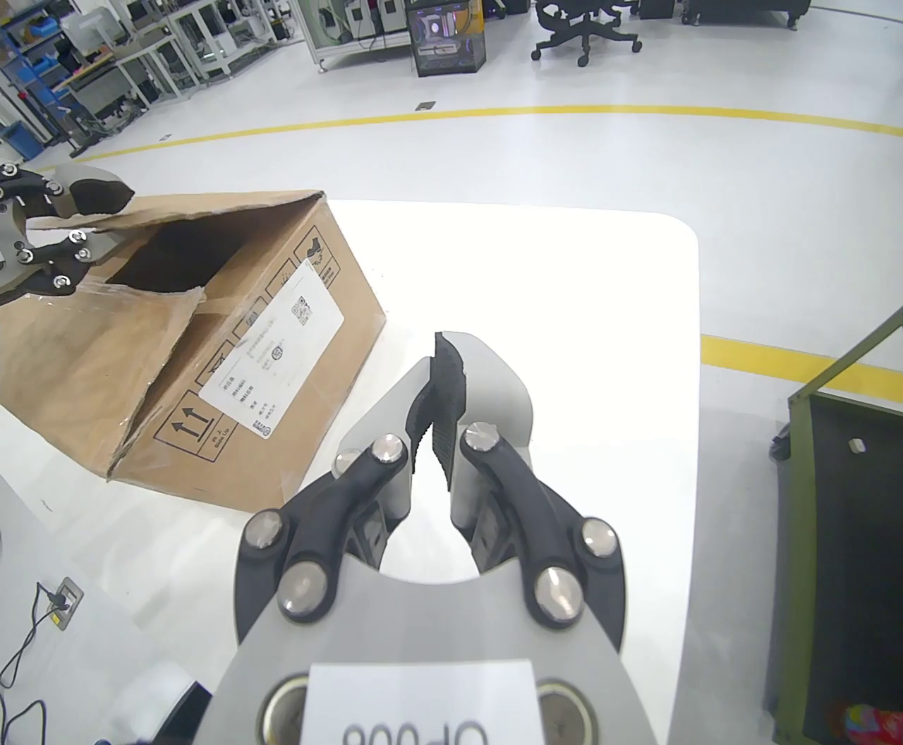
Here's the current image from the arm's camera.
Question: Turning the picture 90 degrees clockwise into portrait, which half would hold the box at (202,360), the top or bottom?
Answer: top

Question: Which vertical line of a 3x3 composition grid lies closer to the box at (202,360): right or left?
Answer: left

